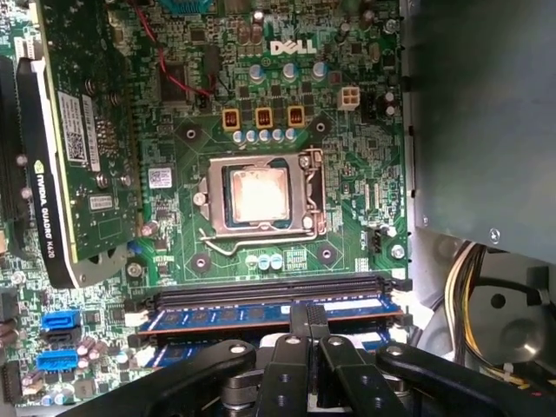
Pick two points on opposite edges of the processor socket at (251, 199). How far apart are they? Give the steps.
True span: about 7.3 cm
Opposite edges: (197, 205), (323, 193)
Span in pixels = sqrt((323 - 197)^2 + (205 - 193)^2) = 127 px
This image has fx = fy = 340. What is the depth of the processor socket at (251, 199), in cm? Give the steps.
Distance from the camera = focal length * true span / span in pixels = 340 * 7.3 / 127 = 19.5 cm
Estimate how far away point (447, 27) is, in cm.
16.6
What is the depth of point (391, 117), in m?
0.20
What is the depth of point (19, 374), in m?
0.20
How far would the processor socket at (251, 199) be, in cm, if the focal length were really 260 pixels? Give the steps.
Distance from the camera = focal length * true span / span in pixels = 260 * 7.3 / 127 = 14.9 cm
